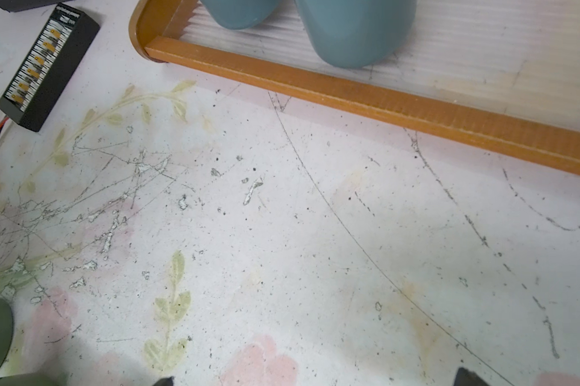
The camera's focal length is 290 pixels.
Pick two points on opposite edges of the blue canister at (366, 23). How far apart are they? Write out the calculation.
True span ≈ 6.8 cm
Opposite edges: (303, 23), (412, 23)
Span in pixels = 412 - 303 = 109 px
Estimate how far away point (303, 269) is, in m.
0.20
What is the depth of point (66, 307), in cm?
26.4
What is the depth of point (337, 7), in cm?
15.6
